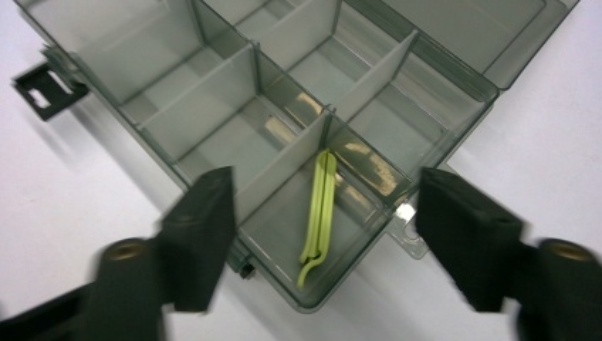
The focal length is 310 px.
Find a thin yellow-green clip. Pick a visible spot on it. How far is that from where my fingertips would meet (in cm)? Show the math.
Where the fingertips would meet: at (325, 188), depth ≈ 11.2 cm
Thin yellow-green clip: at (320, 213), depth ≈ 15.6 cm
Ahead = object depth - fingertip depth = 15.6 - 11.2 = 4.4 cm
Right of the fingertips ≈ 0.1 cm
Down from the fingertips ≈ 1.6 cm
Total distance = sqrt(ahead^2 + right^2 + down^2) = sqrt(4.4^2 + 0.1^2 + 1.6^2) = 4.7 cm
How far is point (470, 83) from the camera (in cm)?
14.9
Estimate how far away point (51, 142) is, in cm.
16.4
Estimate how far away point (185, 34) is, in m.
0.171
